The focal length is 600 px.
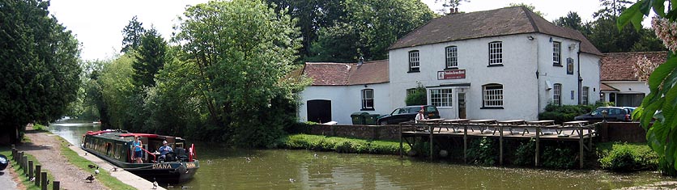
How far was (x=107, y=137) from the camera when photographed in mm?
28875

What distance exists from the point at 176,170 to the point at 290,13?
46615 mm

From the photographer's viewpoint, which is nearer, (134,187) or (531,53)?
(134,187)

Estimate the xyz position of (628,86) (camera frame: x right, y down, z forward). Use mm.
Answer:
(19103, -533, 39438)

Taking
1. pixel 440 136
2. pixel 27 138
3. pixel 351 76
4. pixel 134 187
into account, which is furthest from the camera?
pixel 351 76

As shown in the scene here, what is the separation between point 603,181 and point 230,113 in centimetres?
2659

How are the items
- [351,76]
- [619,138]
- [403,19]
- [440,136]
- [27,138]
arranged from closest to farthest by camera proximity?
1. [619,138]
2. [440,136]
3. [27,138]
4. [351,76]
5. [403,19]

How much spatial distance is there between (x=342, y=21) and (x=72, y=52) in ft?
114

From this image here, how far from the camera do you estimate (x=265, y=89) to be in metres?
36.1

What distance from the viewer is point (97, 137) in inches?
1197

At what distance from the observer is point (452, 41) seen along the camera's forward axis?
34781 millimetres

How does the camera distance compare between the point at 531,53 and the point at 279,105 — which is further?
the point at 279,105

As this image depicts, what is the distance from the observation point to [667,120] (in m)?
2.66

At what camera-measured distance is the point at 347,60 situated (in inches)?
2265

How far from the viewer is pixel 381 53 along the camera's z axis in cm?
5378

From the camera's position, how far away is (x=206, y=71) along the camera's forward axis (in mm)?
37594

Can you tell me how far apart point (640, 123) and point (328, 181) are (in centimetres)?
1918

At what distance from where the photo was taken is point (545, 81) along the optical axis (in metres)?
31.9

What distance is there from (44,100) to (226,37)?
1123 centimetres

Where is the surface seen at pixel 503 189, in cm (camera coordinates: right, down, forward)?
(528, 304, 1922)

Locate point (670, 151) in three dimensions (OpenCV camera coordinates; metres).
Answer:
(1.55, 0.26, 2.79)

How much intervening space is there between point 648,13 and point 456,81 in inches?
1286

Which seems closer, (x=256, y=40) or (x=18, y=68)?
(x=18, y=68)
